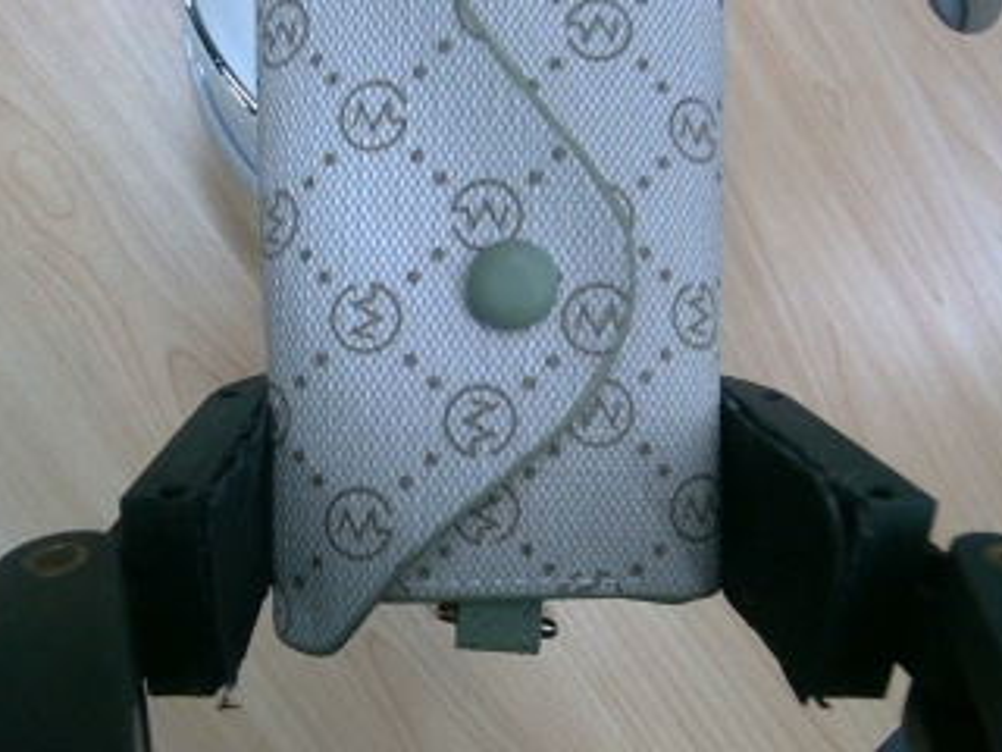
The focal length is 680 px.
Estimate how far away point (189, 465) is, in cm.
7.1
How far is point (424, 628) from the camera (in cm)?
23.8
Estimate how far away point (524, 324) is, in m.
0.08
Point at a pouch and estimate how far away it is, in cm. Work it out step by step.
Pixel: (493, 296)
Opposite edges: (267, 327), (715, 327)
Span in pixels = 715 - 267 = 448 px
True span ≈ 5.4 cm
Distance from the camera = focal length × true span / span in pixels = 680 × 5.4 / 448 = 8.2 cm
